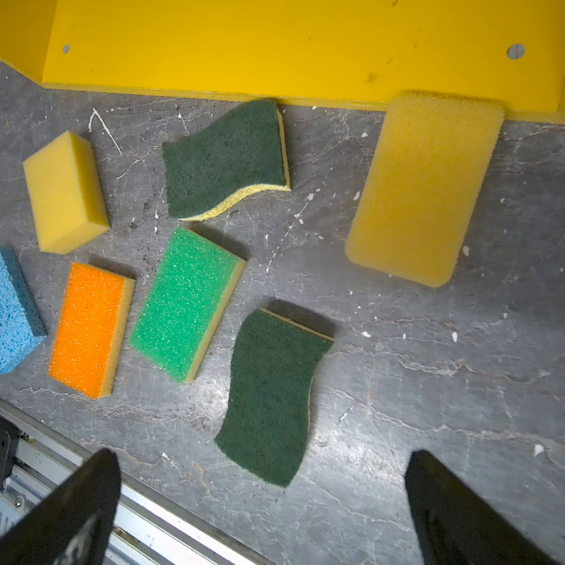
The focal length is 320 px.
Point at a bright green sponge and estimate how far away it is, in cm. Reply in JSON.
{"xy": [200, 269], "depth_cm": 27.1}
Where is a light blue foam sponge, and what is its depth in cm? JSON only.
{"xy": [6, 314], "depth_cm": 36.4}
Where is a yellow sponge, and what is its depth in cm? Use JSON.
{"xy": [439, 132], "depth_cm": 20.8}
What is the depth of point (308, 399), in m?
0.232
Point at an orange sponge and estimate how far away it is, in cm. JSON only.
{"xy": [100, 291], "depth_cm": 31.0}
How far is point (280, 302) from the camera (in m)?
0.266
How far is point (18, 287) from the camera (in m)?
0.367
